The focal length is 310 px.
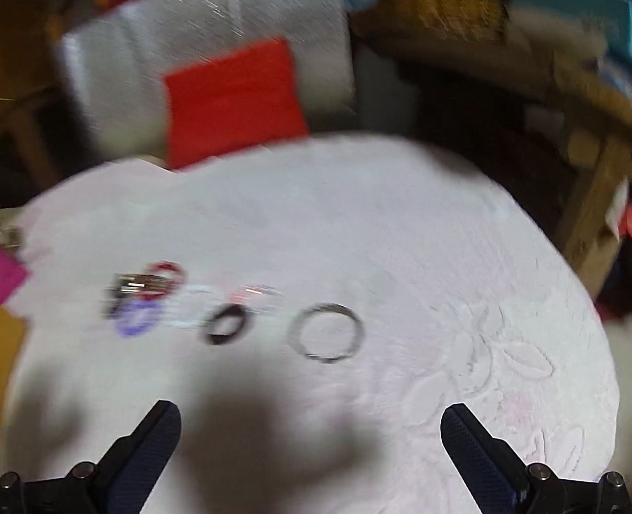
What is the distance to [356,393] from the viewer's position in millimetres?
229

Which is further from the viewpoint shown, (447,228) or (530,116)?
(530,116)

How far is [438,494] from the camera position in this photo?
0.161 m

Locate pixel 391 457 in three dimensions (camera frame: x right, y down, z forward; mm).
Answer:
(56, 141, 188)

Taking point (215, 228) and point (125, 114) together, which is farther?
point (125, 114)

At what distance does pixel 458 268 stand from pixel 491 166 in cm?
62.8

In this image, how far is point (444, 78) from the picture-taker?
34.38 inches

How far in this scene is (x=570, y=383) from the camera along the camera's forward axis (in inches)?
8.17

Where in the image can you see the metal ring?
(328, 332)

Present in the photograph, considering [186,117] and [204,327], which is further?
[186,117]

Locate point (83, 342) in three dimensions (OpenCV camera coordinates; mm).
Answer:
(-289, 93, 302)

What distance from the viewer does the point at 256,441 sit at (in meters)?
0.205

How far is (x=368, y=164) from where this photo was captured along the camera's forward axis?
54.3 cm

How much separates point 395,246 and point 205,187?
0.375m

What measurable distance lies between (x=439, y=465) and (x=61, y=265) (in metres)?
0.664

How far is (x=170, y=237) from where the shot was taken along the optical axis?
434mm

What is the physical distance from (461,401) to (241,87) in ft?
2.978

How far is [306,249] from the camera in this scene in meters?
0.370
